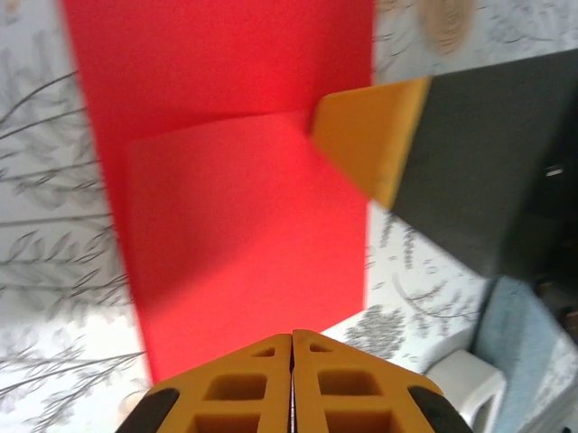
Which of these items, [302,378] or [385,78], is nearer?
[302,378]

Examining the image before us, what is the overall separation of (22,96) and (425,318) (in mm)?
209

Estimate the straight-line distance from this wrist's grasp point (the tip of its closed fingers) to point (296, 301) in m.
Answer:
0.048

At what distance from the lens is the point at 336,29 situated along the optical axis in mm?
117

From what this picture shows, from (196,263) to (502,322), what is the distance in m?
0.215

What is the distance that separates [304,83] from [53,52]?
0.226ft

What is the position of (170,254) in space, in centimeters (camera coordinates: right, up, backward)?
(-3.4, -1.1, -10.6)

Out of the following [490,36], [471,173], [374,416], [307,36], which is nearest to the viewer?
[374,416]

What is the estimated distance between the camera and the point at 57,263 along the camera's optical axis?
90 millimetres

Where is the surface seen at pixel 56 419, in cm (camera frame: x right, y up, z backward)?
(-6.6, -5.8, -10.1)

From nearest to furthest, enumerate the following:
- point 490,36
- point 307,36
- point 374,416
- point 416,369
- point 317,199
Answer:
point 374,416
point 307,36
point 317,199
point 490,36
point 416,369

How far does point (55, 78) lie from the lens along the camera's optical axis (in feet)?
0.261

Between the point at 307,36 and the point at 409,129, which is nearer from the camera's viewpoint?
the point at 409,129

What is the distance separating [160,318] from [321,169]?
7.4cm

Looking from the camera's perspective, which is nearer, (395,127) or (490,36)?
(395,127)

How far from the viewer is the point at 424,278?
0.192m

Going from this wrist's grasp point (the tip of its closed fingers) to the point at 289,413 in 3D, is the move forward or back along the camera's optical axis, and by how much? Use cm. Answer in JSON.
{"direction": "back", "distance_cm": 3.6}

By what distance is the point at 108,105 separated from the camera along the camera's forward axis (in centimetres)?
8.6

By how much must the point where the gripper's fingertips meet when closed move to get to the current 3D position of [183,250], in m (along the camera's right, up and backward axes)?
(-0.033, 0.025, -0.015)

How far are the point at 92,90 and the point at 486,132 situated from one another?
0.094 meters

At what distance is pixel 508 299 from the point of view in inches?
8.96

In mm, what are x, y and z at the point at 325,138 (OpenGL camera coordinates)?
(13, 25, -114)

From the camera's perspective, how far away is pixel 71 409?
103mm

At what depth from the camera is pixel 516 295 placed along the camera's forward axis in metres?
0.224

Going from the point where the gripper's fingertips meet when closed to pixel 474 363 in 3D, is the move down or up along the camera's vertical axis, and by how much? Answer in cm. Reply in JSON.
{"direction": "down", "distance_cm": 6.1}

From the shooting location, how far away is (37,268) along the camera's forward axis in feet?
0.289

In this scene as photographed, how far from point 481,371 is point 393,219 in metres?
0.137
